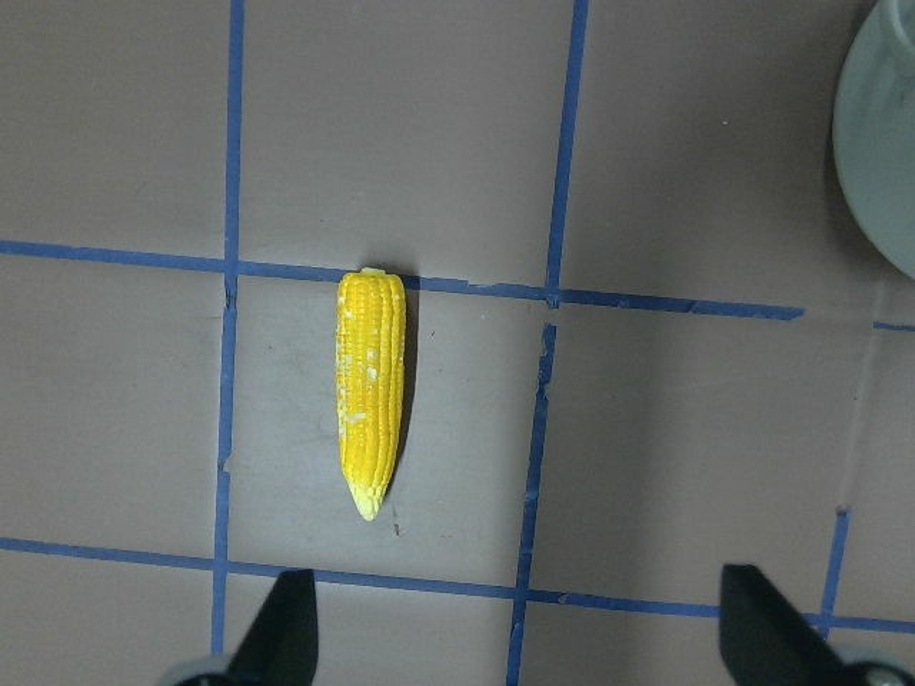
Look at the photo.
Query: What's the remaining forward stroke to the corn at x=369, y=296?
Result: about 31.0 centimeters
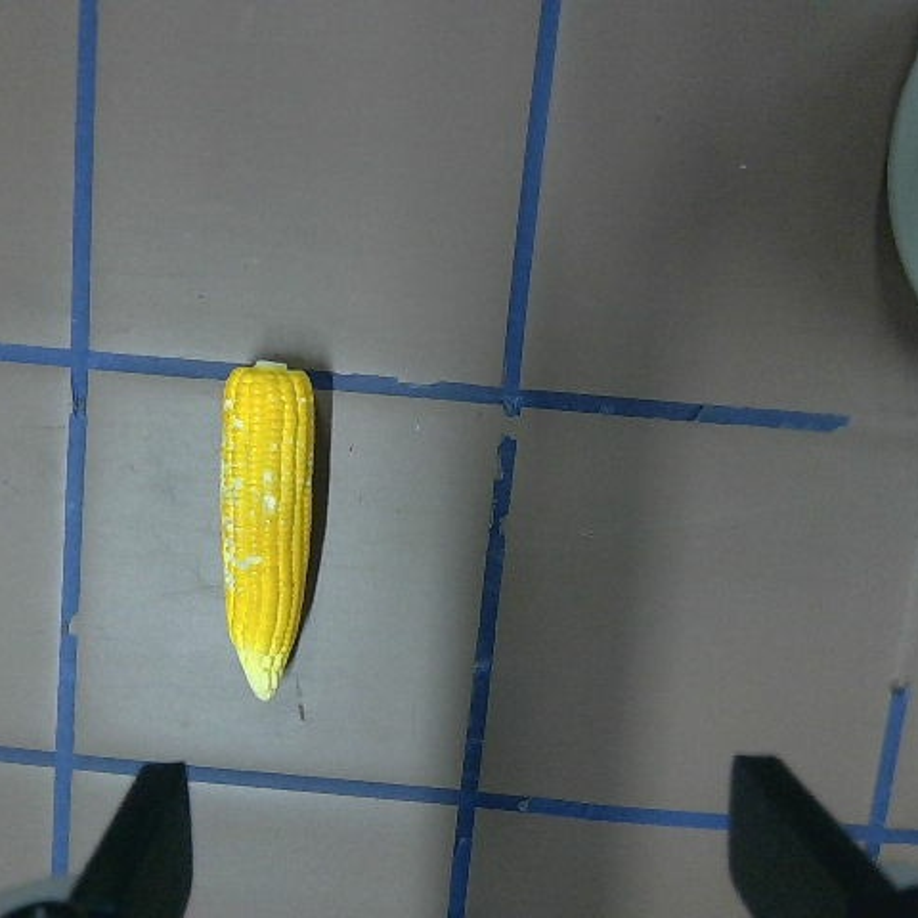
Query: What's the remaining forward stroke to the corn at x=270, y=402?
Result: about 30.8 centimeters
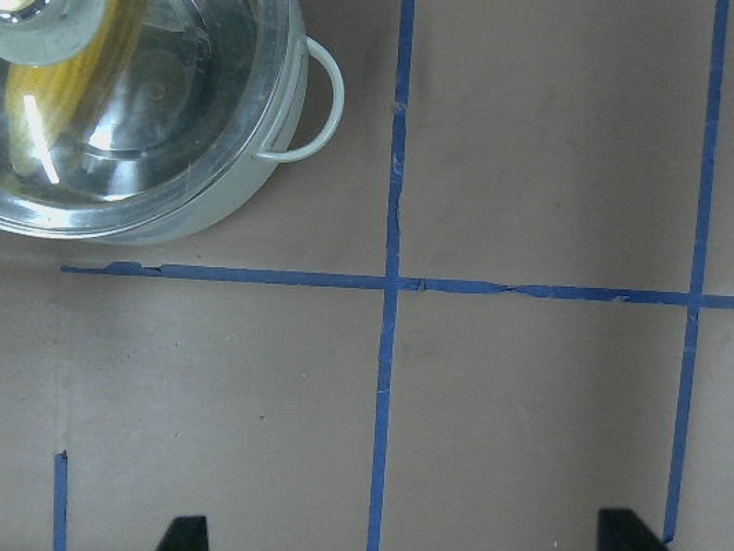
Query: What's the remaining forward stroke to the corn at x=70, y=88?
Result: about 24.9 centimeters
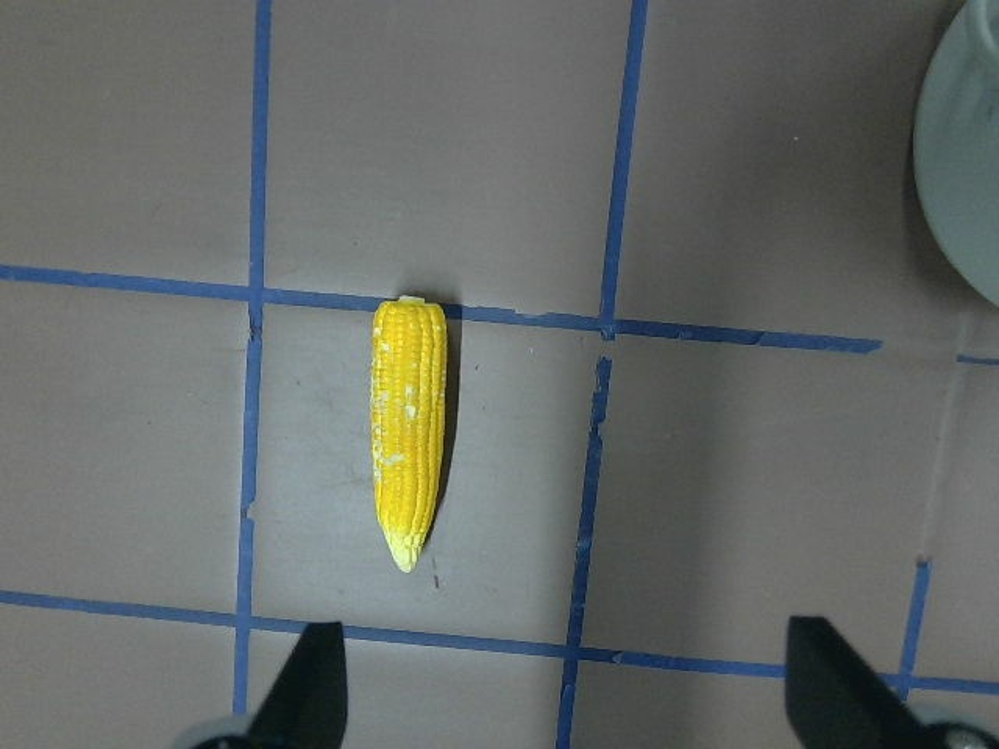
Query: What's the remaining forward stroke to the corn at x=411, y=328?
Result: about 30.9 centimeters
